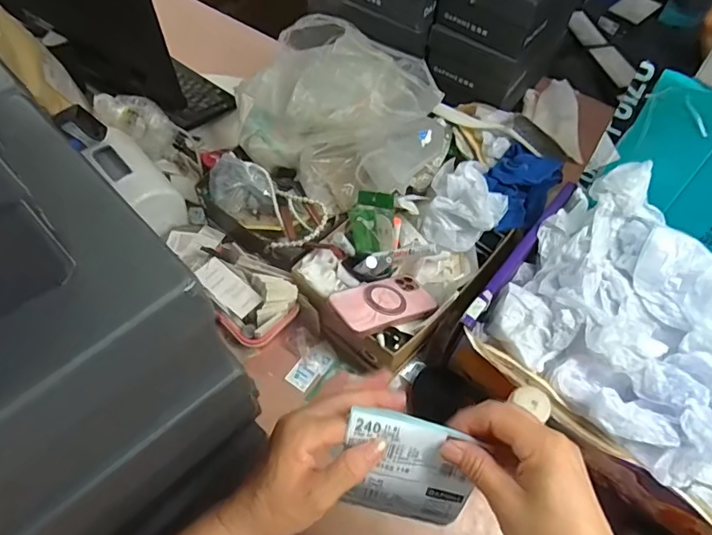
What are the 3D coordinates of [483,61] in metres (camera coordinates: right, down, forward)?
(0.214, -0.345, 0.810)

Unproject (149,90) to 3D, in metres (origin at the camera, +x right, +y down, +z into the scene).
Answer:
(-0.362, -0.311, 0.843)

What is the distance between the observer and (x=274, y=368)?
2.310 ft

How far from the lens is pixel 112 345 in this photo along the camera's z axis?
0.691ft

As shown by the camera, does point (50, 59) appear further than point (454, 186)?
Yes

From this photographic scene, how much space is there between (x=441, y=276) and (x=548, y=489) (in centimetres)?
43.1

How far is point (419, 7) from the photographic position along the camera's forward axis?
775 millimetres

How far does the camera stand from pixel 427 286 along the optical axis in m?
0.697

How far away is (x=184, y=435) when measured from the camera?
0.299m

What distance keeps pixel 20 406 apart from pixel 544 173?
684 mm

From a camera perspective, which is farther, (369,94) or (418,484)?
(369,94)

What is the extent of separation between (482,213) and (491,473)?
0.408 meters

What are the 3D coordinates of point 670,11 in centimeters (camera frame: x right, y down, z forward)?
(136.1, -110.7, 210.0)

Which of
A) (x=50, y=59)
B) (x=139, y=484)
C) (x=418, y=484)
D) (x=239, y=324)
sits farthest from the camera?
(x=50, y=59)

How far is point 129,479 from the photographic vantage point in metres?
0.283

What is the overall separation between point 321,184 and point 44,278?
51.3 centimetres

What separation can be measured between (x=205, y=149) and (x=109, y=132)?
0.642 feet

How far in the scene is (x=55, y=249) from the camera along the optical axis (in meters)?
0.205

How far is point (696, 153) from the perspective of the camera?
548 mm

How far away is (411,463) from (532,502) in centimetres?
8.9

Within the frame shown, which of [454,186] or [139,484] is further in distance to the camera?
[454,186]

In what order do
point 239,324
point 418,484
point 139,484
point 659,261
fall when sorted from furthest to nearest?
point 239,324 > point 659,261 > point 418,484 > point 139,484

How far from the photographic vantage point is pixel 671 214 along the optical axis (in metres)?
0.607
